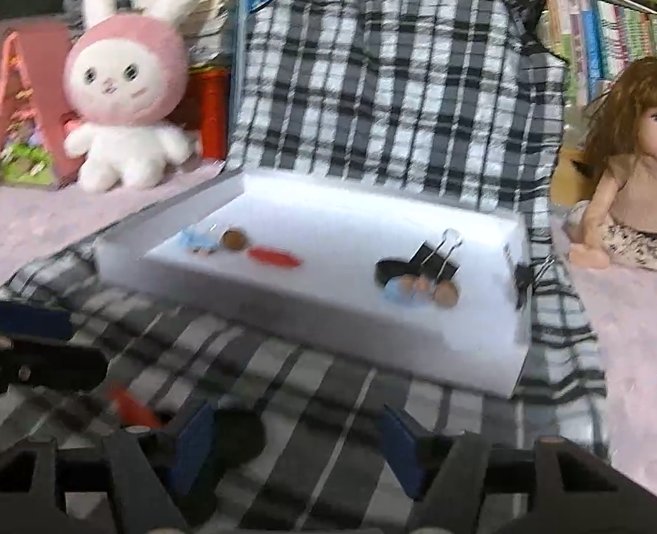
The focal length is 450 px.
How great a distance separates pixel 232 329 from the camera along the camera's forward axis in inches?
10.68

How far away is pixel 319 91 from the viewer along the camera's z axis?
51.5 centimetres

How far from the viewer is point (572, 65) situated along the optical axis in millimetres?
493

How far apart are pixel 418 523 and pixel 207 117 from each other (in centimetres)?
61.9

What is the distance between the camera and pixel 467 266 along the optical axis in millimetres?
363

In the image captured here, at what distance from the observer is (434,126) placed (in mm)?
493

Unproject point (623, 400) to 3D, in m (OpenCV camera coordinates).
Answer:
(0.185, 0.078, 0.232)

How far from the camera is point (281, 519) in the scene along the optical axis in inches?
6.42

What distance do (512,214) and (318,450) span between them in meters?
0.311

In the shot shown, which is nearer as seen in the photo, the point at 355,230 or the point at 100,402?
the point at 100,402

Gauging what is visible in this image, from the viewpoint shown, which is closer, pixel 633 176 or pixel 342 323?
pixel 342 323

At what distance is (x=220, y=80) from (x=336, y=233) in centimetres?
32.3

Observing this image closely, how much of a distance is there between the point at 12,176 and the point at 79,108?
191mm

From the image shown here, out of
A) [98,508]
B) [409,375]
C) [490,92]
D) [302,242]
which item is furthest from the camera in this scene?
[490,92]

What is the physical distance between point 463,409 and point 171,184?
466 millimetres

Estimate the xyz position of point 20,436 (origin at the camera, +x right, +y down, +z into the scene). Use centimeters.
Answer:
(-15.8, 8.5, 18.4)

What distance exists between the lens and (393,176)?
1.664ft

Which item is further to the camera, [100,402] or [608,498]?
[100,402]

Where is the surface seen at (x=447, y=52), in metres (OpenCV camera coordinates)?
(0.141, -0.250, 0.477)

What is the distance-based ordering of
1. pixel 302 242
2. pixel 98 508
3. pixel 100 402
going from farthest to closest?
pixel 302 242 → pixel 100 402 → pixel 98 508

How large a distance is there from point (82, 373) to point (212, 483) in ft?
0.238

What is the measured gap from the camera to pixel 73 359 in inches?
5.77

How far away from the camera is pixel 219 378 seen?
23.4cm
